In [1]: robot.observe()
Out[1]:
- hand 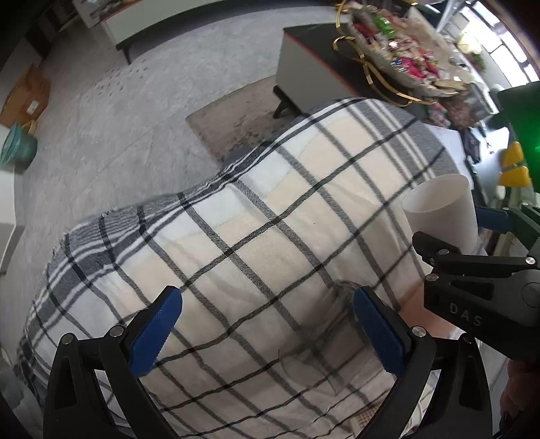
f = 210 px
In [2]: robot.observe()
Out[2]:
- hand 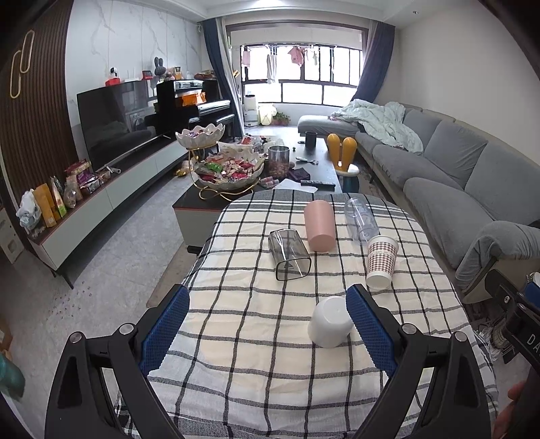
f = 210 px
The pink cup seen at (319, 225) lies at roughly 432 millimetres from the camera.
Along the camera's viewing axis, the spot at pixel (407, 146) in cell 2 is 1606 millimetres out.
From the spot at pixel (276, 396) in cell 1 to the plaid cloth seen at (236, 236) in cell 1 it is 188 millimetres.
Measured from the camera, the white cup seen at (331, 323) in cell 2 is 250 millimetres away.
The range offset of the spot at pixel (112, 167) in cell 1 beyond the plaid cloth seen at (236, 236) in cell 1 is 469 millimetres.
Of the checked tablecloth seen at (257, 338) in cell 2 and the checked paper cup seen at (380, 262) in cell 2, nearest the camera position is the checked tablecloth.
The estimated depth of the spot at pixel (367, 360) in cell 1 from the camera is 193 millimetres.
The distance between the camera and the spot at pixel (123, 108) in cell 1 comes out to 675 millimetres.
